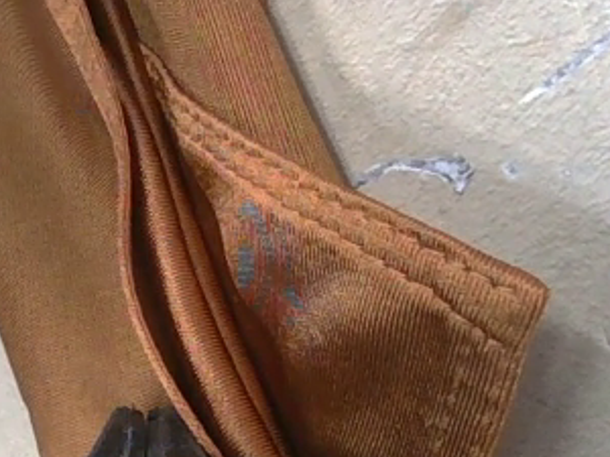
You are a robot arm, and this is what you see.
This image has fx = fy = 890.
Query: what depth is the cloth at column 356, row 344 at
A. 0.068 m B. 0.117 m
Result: B. 0.117 m
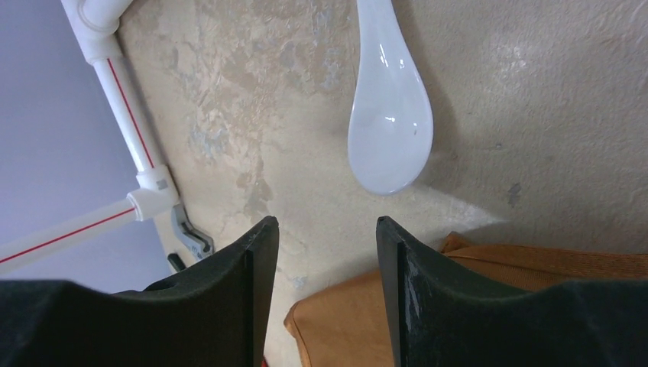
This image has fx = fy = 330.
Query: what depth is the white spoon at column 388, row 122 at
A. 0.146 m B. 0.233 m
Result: A. 0.146 m
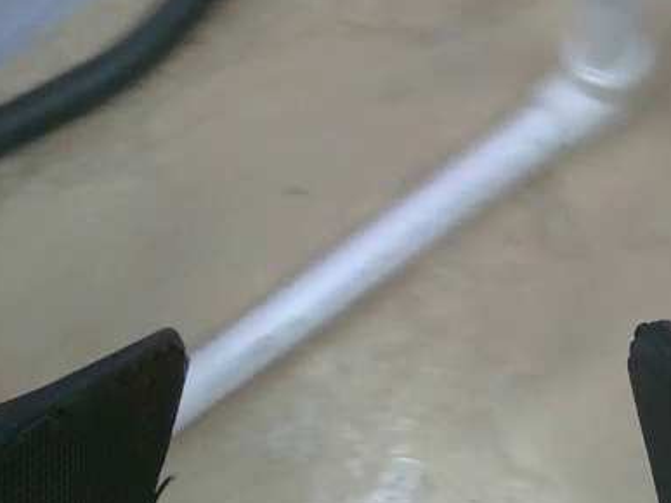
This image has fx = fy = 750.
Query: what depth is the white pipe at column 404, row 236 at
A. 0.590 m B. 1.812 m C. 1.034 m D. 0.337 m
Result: D. 0.337 m
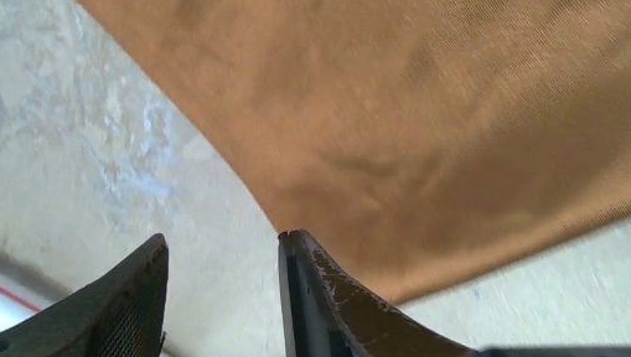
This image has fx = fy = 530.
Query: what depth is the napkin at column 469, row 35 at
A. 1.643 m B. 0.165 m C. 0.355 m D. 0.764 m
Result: B. 0.165 m
